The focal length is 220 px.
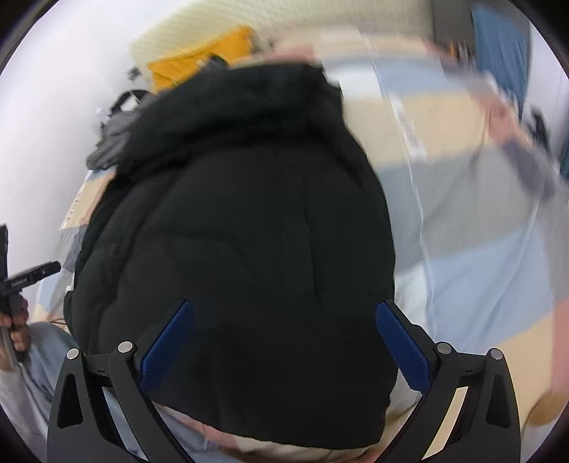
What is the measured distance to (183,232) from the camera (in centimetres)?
21.3

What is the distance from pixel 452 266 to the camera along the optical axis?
17.3 cm

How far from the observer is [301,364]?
14.4 centimetres

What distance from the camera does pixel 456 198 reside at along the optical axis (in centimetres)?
20.5

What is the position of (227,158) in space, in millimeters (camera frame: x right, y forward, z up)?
(-74, 271, 105)

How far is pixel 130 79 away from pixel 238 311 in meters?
1.802

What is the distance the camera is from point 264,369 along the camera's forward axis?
0.464 ft

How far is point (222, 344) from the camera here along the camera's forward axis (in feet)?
0.489

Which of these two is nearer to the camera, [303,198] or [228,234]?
[228,234]

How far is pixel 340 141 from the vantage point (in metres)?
0.258

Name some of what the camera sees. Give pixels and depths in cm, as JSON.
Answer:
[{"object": "jacket", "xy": [248, 213], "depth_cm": 22.2}]

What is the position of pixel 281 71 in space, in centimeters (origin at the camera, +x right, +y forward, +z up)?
(-0.3, 23.9, 23.0)

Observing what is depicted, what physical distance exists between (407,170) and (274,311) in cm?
24.3

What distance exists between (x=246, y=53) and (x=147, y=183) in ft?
2.907

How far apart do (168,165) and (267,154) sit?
0.176 meters

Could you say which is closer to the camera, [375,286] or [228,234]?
[375,286]

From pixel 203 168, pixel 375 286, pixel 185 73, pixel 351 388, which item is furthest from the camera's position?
pixel 185 73

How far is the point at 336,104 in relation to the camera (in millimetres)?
298
